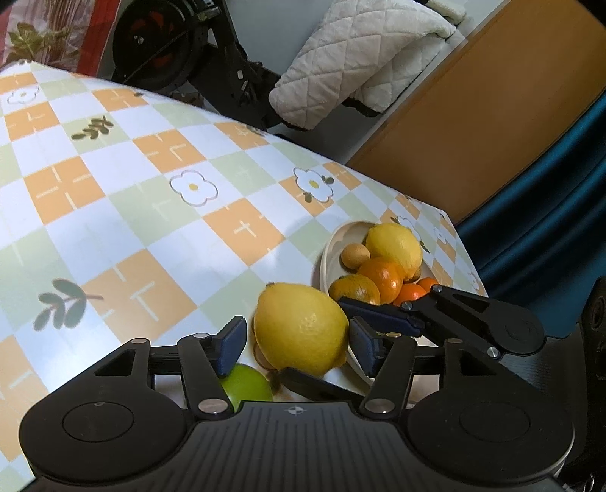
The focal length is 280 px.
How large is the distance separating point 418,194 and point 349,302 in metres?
0.548

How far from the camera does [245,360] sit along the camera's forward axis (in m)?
0.170

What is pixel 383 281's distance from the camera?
23.1 centimetres

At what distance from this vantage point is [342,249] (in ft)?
0.899

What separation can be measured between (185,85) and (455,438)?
1365 mm

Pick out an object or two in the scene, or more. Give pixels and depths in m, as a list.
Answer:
- large lemon (300, 327): 0.147 m
- small tan fruit (354, 256): 0.258 m
- cream bowl (328, 249): 0.238 m

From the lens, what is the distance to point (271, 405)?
0.202 ft

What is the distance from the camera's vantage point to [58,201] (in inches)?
5.73

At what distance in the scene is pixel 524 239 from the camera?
508mm

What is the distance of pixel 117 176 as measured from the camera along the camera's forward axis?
7.33 inches

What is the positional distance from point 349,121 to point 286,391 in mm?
1120

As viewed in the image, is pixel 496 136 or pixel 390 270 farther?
pixel 496 136

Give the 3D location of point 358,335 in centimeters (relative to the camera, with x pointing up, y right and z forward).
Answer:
(-3.8, 3.0, 13.0)

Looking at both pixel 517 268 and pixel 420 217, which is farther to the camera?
pixel 517 268

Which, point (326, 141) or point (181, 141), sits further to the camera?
point (326, 141)

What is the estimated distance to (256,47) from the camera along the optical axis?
958 mm

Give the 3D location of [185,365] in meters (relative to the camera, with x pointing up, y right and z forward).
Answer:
(-0.034, -0.035, 0.080)

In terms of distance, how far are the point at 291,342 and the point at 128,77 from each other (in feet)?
4.060
